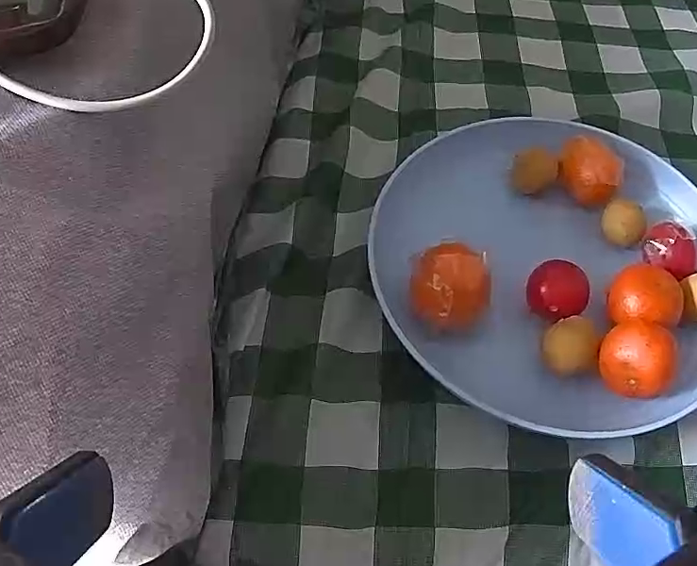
In camera coordinates, the surface at (373, 101) has a depth of 17.1 inches.
In camera coordinates, the surface at (566, 450) has a depth of 11.7 inches.
In camera coordinates, the surface at (163, 179) has a depth of 10.2 inches.
In camera coordinates, the surface at (204, 412) has a depth of 10.7 inches.
